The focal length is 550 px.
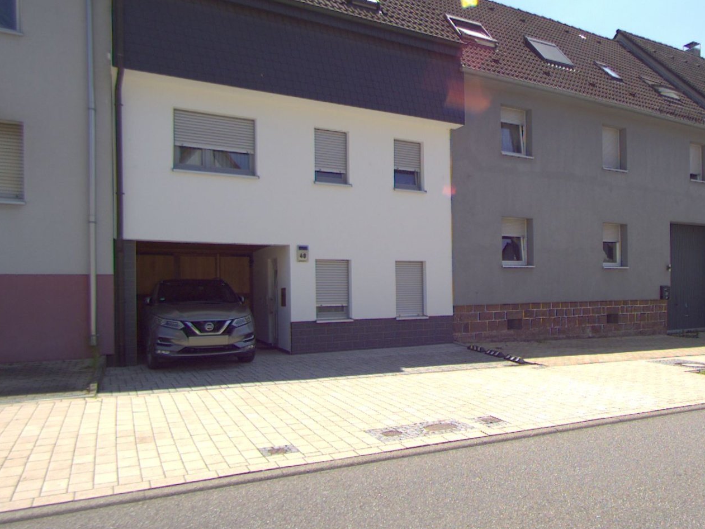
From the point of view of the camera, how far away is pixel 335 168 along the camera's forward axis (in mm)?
12494

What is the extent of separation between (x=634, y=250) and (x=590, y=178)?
2.72 meters

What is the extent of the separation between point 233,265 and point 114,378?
673 centimetres

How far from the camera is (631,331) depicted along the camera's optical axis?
15921 millimetres

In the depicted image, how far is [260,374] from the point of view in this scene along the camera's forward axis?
9162mm

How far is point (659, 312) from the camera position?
54.1 feet

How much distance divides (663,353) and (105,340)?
11.3m

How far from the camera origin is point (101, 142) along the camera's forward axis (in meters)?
10.6

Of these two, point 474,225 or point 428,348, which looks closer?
point 428,348

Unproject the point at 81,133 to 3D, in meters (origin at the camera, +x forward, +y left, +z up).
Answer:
(10.53, 4.67, 2.20)

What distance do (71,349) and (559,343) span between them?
1022 cm

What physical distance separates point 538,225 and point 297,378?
8.65m

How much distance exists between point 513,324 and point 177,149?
9114 millimetres

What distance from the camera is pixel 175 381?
8.53 meters

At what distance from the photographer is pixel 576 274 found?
15.0 meters

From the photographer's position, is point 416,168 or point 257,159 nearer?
point 257,159

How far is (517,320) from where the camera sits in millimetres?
14373

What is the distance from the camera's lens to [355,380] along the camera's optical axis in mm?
8402

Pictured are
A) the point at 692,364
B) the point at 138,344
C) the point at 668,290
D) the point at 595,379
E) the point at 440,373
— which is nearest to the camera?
the point at 595,379

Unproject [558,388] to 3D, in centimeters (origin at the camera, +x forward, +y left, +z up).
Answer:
(752, -295, -171)

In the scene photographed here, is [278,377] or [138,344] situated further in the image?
[138,344]

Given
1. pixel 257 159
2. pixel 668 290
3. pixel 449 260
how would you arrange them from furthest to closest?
pixel 668 290, pixel 449 260, pixel 257 159

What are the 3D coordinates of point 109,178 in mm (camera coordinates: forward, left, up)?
(10725, 4315, 1475)
